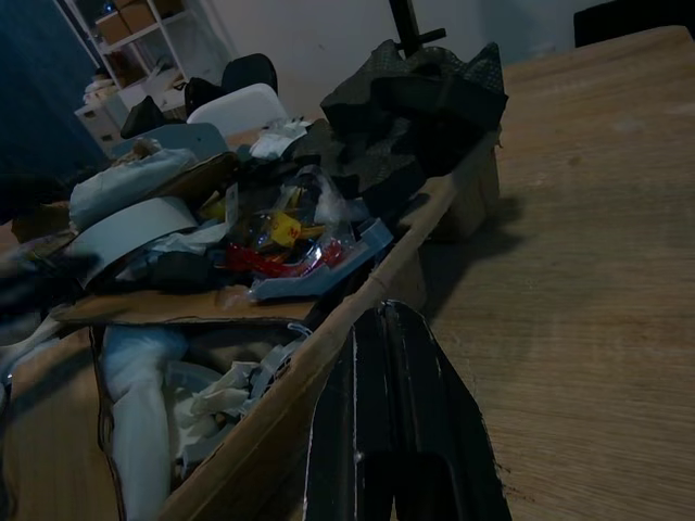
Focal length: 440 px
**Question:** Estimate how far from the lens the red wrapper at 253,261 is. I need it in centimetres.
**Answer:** 23.9 centimetres.

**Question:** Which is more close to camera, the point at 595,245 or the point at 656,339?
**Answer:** The point at 656,339.

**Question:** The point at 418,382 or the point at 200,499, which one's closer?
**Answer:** The point at 418,382.

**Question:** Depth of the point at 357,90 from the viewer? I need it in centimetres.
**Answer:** 24.9 centimetres.

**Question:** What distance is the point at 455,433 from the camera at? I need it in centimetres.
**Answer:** 6.8 centimetres.

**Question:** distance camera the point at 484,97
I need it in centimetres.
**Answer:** 23.2 centimetres.

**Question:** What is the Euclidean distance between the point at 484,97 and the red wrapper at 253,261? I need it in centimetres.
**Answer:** 15.2 centimetres.

